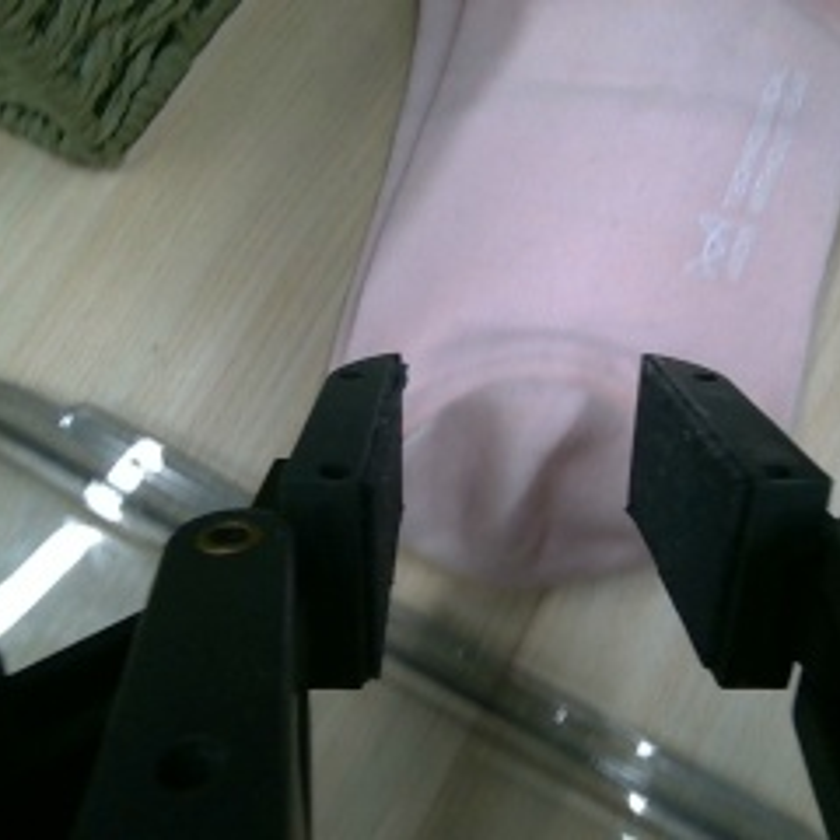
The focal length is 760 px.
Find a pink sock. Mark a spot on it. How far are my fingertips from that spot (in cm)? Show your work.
Where the fingertips would meet: pixel (536, 434), depth ≈ 11.2 cm
Pink sock: pixel (610, 197), depth ≈ 14.7 cm
Ahead = object depth - fingertip depth = 14.7 - 11.2 = 3.5 cm
Right of the fingertips ≈ 1.8 cm
Down from the fingertips ≈ -4.5 cm
Distance = √(ahead² + right² + down²) = √(3.5² + 1.8² + (-4.5)²) = 6.0 cm
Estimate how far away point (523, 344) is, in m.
0.138
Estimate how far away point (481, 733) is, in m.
0.127
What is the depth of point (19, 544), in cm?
13.3
